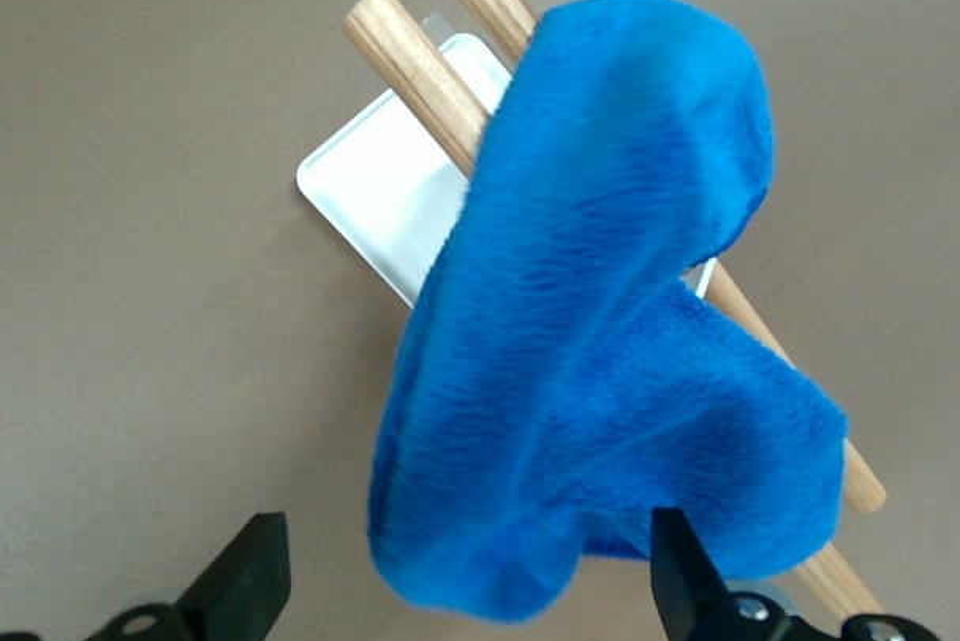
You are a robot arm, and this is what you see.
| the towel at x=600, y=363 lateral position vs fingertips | 3.0 centimetres to the right |
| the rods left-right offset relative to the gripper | 1.2 centimetres to the left |
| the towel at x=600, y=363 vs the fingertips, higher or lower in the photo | higher |
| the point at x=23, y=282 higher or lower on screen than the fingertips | higher |
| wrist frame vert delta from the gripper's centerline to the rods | 11.7 centimetres up |
